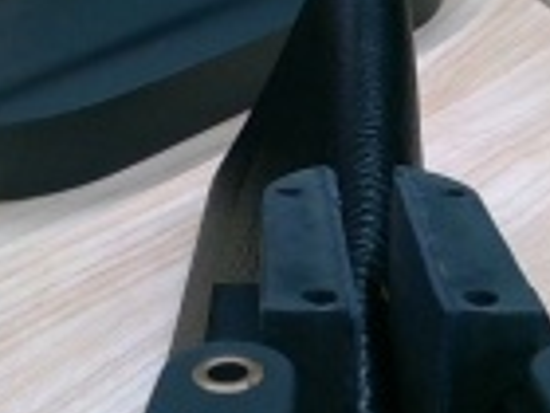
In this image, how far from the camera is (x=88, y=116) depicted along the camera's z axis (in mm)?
269

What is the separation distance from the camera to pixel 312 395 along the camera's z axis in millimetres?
80

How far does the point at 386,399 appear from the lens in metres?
0.094

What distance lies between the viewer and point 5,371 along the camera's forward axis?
0.223 m

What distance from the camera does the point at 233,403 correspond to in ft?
0.225

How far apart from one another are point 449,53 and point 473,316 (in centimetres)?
29.4

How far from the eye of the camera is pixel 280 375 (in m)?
0.072

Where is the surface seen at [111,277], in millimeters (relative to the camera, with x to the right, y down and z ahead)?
(-48, 21, 251)

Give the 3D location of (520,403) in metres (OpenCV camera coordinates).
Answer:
(0.022, 0.018, 0.076)

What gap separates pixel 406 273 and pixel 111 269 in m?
0.171

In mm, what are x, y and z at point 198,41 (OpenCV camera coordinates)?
(-32, -69, 359)

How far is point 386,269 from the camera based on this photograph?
113 millimetres

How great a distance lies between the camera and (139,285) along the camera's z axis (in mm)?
248

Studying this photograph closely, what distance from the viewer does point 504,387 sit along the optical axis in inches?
3.11

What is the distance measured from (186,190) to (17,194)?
5.4cm
